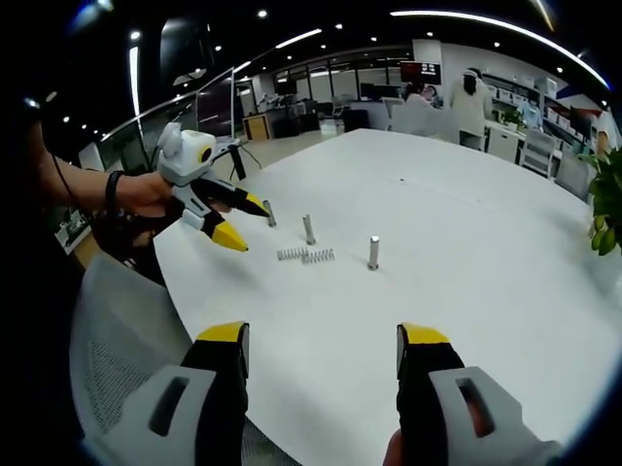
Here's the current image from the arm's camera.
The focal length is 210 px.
how far away is point (479, 335) from the camera in this shot
Reply in plain English.
It's about 0.180 meters away.
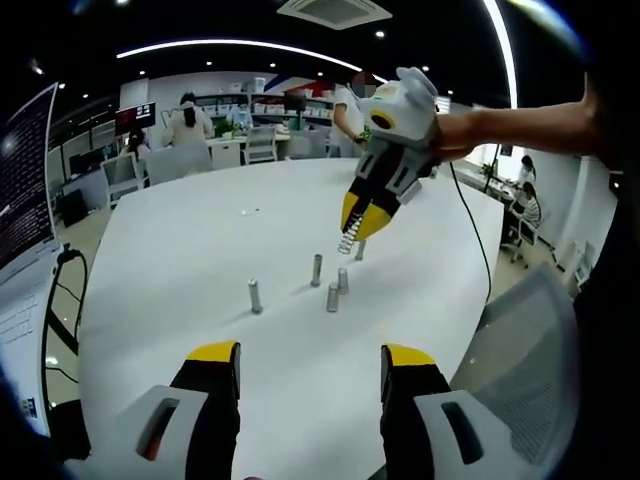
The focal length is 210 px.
how far away is point (405, 154) from the camera in this shot
Reply in plain English.
It's about 0.200 meters away.
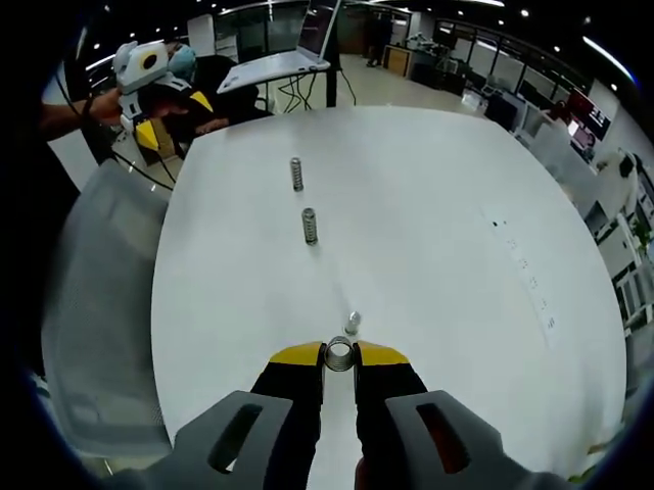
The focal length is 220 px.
how far away is the spring located at (340, 356) from the camera in this shot
Reply in plain English.
It's about 0.109 meters away.
